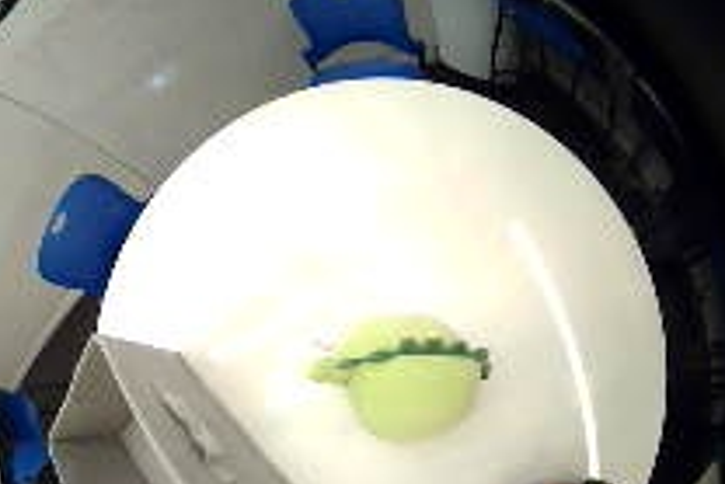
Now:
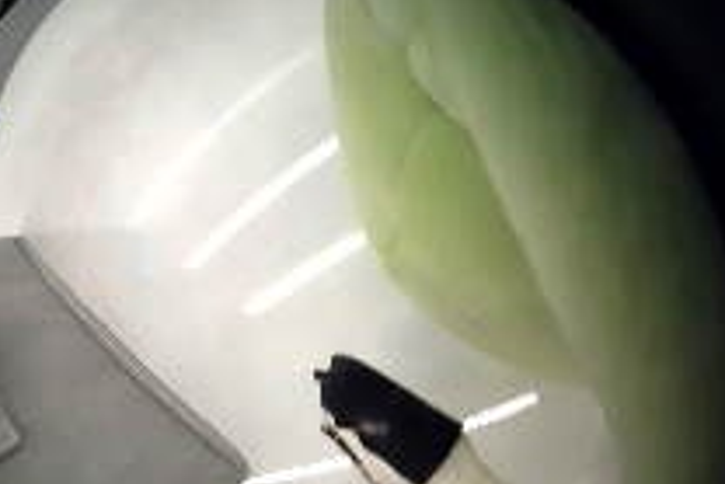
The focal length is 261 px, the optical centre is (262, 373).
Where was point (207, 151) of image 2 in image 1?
[325, 387]
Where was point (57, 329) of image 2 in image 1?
[229, 429]
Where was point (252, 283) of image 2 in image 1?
[331, 438]
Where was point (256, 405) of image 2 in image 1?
[321, 481]
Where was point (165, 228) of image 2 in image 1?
[300, 408]
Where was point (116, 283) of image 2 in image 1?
[265, 418]
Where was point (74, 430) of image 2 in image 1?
[254, 478]
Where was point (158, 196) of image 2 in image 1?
[300, 394]
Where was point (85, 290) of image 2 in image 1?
[240, 412]
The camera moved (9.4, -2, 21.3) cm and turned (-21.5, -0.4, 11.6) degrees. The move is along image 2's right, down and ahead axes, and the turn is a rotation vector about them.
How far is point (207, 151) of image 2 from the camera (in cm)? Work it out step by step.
Same point in image 1: (325, 387)
Lens distortion: too large to triangulate
Estimated depth: about 9.0 cm
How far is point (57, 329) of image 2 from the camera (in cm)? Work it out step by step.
Same point in image 1: (229, 429)
Lens distortion: too large to triangulate
Estimated depth: about 14.3 cm
